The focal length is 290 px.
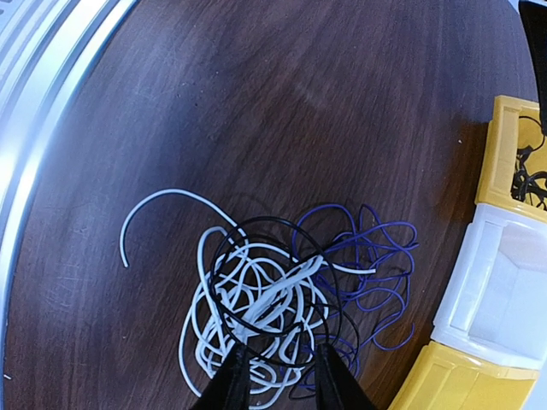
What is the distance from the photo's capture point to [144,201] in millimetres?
154

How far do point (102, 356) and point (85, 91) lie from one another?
165mm

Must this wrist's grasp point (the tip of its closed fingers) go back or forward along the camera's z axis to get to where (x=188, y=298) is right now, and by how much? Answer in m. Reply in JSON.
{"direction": "forward", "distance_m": 0.069}

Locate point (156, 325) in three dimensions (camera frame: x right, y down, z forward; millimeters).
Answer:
(-73, 74, 155)

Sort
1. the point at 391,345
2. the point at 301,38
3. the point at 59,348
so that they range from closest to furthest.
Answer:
the point at 59,348 → the point at 301,38 → the point at 391,345

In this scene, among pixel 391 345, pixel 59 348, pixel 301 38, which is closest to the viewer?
pixel 59 348

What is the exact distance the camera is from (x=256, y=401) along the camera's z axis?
17.4 centimetres

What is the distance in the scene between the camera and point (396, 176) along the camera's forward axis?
207 millimetres

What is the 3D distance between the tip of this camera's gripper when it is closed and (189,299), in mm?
88

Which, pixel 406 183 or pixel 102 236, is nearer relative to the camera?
pixel 102 236

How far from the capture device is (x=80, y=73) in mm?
139

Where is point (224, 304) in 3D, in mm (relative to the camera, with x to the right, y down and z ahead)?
(-31, 59, 160)

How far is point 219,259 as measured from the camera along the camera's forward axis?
166 millimetres

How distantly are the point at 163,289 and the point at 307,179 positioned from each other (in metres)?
0.112

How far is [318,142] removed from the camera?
0.187 meters

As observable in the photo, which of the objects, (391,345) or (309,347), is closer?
(309,347)

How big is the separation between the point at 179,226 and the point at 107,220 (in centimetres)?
4.3

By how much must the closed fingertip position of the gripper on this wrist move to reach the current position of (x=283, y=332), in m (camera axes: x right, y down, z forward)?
(0.002, 0.024, 0.072)

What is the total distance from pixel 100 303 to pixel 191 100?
5.30 inches

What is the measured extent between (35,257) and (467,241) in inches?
12.25

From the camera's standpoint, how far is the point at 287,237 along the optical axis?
0.180 meters

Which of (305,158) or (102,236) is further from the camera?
(305,158)

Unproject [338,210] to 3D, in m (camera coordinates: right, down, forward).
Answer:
(0.041, 0.005, 0.192)

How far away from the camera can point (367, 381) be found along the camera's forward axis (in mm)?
203

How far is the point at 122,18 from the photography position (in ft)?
0.476

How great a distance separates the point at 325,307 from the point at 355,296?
27 mm

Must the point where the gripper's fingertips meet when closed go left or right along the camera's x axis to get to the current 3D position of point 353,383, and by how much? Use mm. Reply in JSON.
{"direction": "right", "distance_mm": 18}
